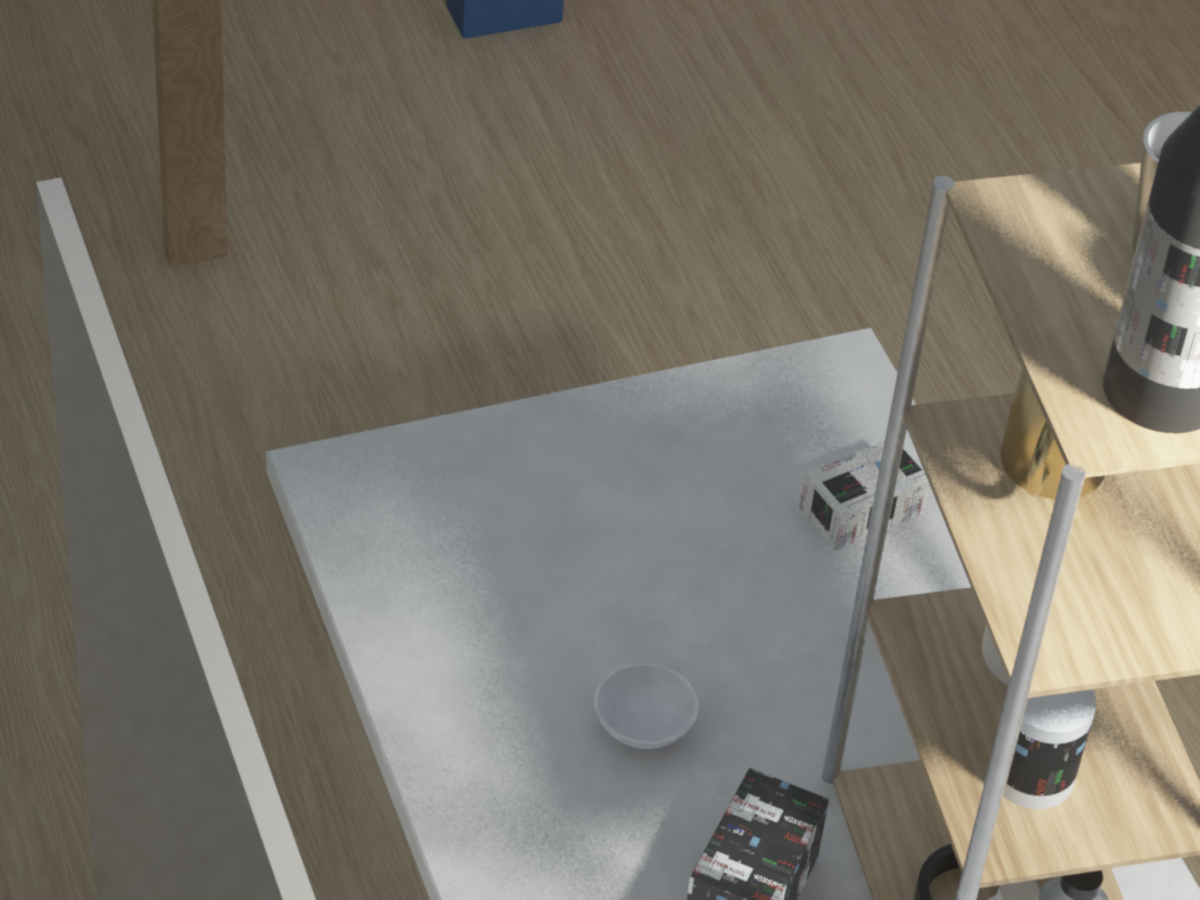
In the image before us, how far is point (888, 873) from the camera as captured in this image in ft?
8.047

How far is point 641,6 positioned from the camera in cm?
420.5

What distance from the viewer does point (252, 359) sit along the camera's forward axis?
3.686 meters

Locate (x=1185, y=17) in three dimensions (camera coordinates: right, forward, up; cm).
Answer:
(80.3, 426.7, 59.3)

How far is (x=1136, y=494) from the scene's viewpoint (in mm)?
2172

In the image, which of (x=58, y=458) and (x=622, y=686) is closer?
(x=622, y=686)

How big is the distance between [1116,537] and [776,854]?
1.322 ft

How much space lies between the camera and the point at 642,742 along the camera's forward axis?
2500mm

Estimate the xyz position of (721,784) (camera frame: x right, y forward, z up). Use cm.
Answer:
(9.8, 251.1, -27.0)

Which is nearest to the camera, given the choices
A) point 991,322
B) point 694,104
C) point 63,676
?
point 63,676

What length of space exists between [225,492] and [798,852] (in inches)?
52.06

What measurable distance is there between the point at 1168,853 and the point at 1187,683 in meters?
1.233

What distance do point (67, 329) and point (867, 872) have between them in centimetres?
76.1

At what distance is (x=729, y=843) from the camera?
93.47 inches

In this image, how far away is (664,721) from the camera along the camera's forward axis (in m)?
2.548

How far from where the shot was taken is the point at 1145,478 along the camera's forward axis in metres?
2.183

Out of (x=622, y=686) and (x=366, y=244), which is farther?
(x=366, y=244)
